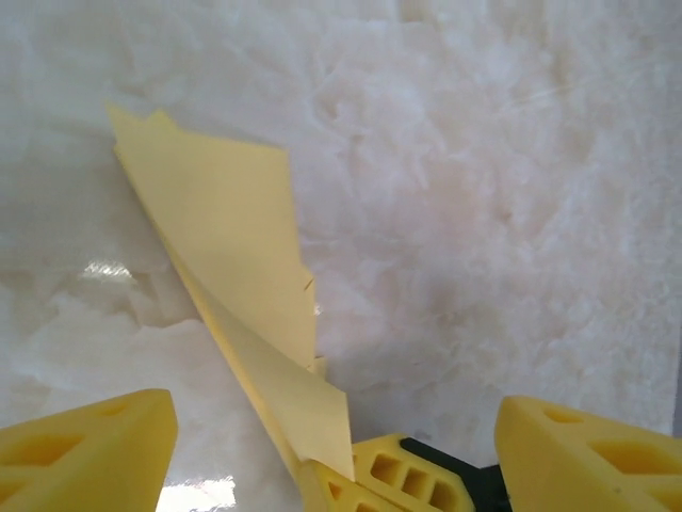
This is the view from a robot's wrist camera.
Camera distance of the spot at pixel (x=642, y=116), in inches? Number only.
16.3
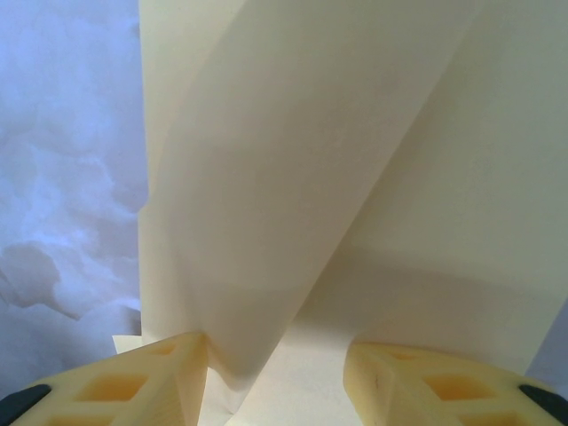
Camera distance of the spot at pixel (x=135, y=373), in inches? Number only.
2.7
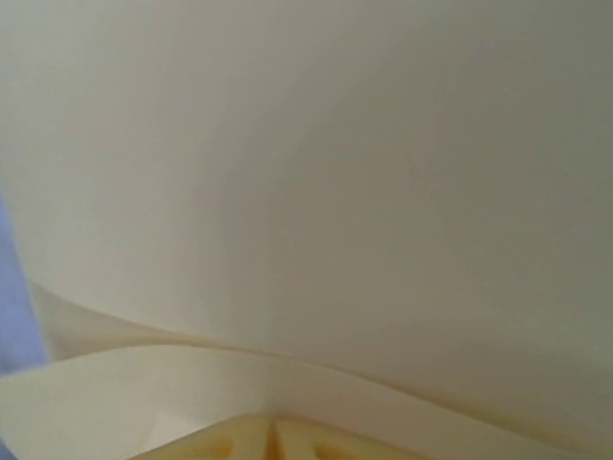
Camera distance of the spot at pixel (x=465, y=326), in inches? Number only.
2.9
